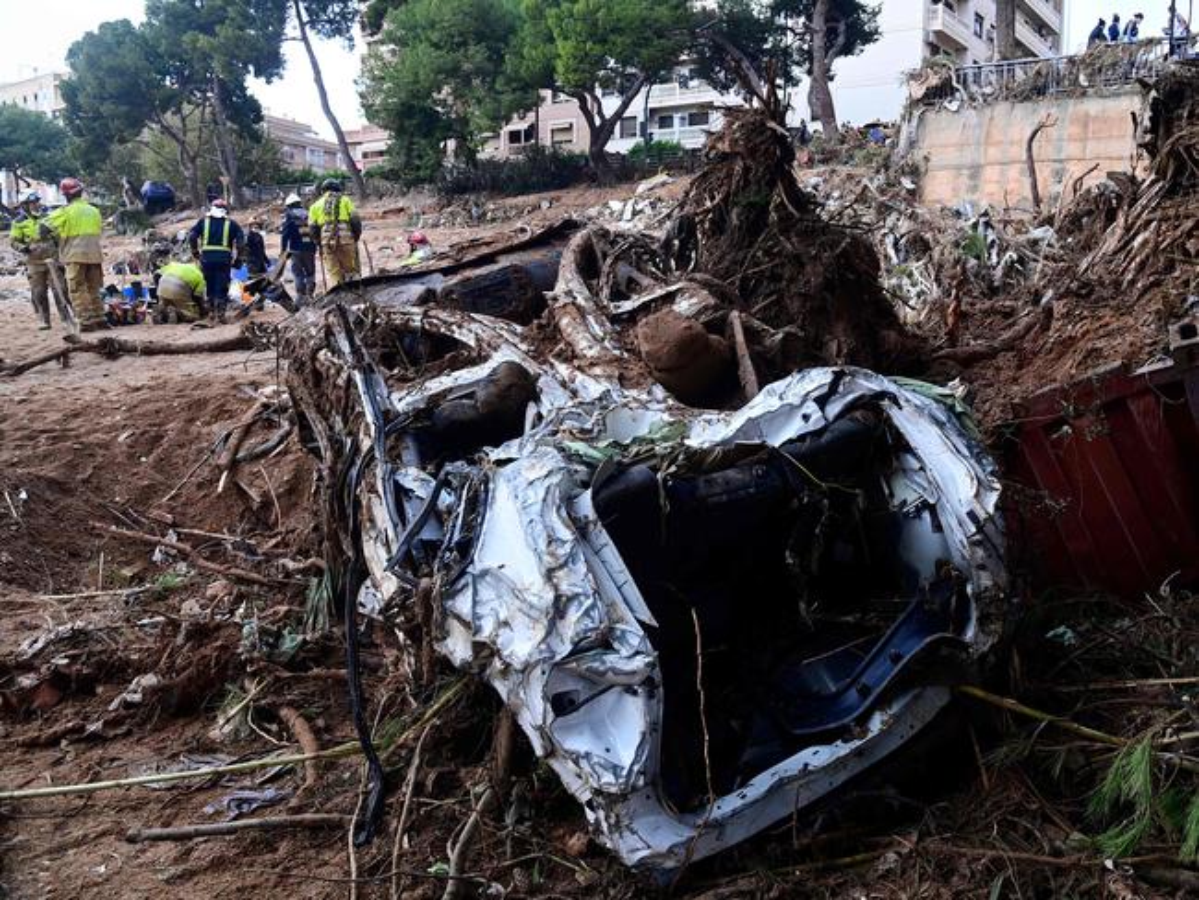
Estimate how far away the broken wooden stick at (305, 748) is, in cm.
396.2
